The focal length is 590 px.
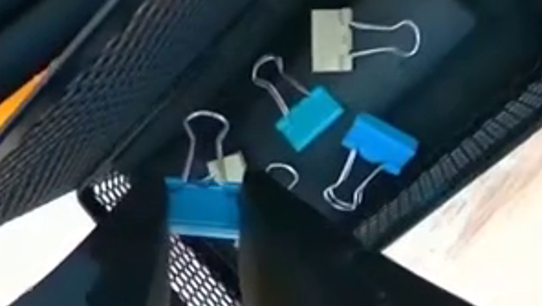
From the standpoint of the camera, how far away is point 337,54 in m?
0.152

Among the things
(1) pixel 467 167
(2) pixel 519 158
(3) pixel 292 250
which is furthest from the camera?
(2) pixel 519 158

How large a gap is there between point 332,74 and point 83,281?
0.103 meters

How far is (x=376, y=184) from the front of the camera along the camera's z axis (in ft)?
0.516

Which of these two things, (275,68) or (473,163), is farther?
(275,68)

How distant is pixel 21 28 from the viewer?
0.082 m

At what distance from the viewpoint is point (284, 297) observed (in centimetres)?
8.0

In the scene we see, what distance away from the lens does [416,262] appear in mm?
162

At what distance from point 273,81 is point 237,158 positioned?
0.023 m

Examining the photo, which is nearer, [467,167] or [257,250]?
[257,250]

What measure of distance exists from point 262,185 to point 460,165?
5.2cm

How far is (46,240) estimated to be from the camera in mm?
182

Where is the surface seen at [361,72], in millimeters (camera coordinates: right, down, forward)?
(22, -20, 154)

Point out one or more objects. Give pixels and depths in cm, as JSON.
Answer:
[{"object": "organizer", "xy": [444, 39], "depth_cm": 15.0}]

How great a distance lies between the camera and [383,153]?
0.152m

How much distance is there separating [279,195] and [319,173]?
0.213 ft

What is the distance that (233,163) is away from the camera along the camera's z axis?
0.164 metres

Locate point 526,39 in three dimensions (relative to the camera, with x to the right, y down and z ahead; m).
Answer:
(0.057, -0.026, 0.146)
